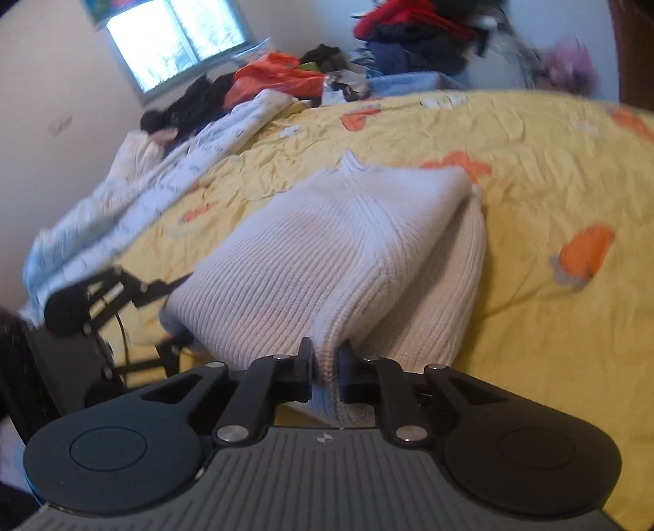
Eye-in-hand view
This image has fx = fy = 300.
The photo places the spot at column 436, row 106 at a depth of 19.9 in.
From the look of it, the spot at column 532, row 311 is 7.3 in from the camera.
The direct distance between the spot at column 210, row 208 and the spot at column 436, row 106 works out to 18.6 in.
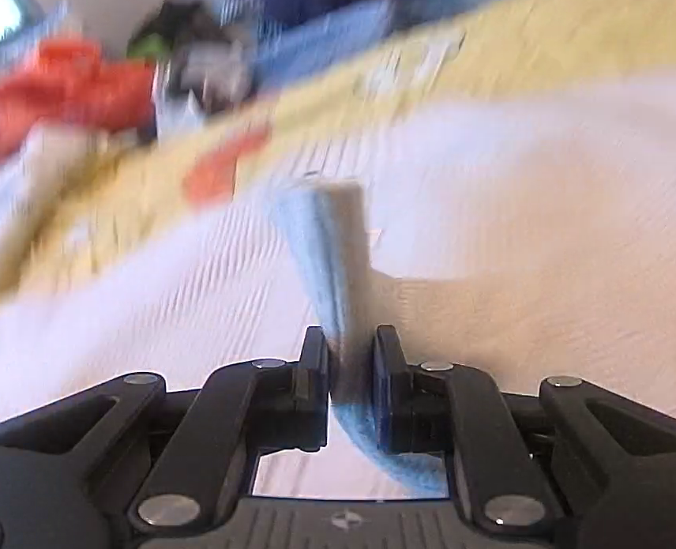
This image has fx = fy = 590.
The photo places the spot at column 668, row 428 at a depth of 2.9 in.
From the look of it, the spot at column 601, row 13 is 14.2 in from the camera.
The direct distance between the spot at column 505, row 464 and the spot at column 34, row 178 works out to 26.7 in.
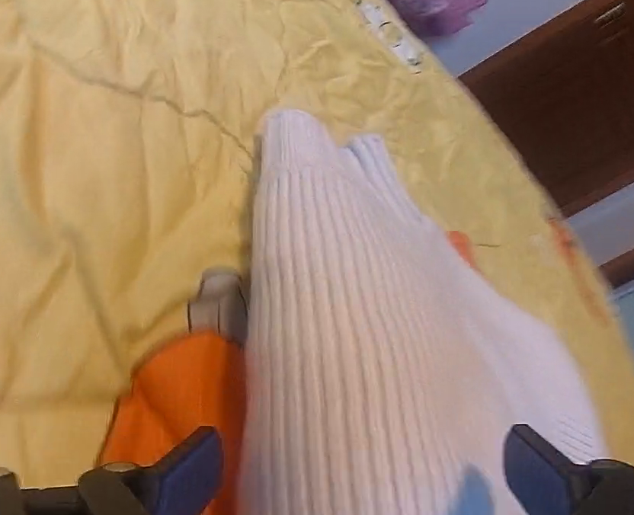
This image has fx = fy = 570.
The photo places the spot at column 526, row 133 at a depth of 92.2 in.
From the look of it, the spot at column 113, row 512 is 3.1 in from the camera.
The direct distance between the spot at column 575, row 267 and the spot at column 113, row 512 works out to 29.2 in.
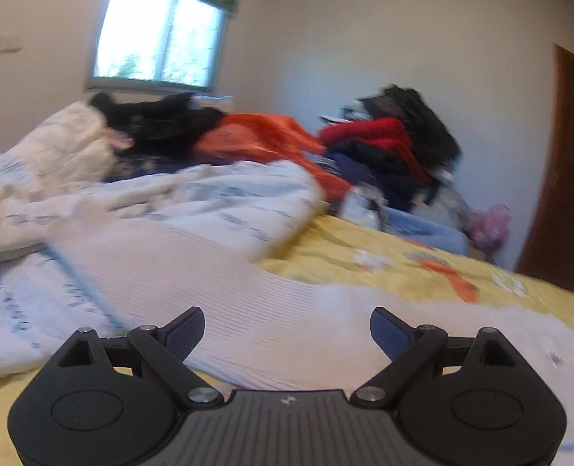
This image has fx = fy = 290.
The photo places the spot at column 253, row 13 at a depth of 79.8 in.
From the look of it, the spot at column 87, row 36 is 41.9 in from the camera.
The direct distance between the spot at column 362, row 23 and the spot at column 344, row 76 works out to 21.0 in.
